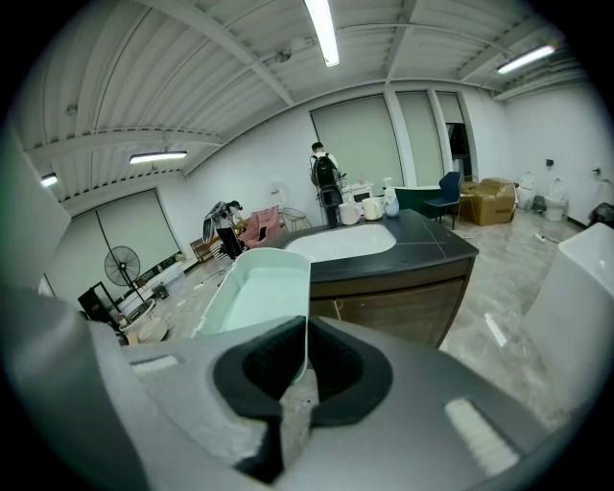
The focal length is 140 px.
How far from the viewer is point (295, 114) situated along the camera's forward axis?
242.2cm

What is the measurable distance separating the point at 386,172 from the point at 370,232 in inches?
115.41

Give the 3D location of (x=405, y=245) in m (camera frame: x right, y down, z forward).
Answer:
(0.277, 0.002, 0.372)

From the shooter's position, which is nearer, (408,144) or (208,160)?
(408,144)

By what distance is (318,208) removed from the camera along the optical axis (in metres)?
3.144

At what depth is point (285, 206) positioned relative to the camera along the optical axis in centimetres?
327.7

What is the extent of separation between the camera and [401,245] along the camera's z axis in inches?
15.07

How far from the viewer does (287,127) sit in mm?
2560

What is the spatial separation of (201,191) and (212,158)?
1.030 metres

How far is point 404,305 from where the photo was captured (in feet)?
1.105

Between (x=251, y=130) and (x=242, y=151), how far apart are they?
523 millimetres

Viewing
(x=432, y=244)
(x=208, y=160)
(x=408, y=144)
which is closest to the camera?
(x=432, y=244)

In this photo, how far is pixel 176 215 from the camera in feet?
10.698

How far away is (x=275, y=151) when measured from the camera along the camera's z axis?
2818mm

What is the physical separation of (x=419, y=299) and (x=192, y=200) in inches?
214.34

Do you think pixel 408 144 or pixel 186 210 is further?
pixel 186 210

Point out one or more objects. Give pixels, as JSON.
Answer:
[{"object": "tray", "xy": [254, 293]}]

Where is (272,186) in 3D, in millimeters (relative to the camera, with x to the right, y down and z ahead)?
(-825, -1348, 3138)
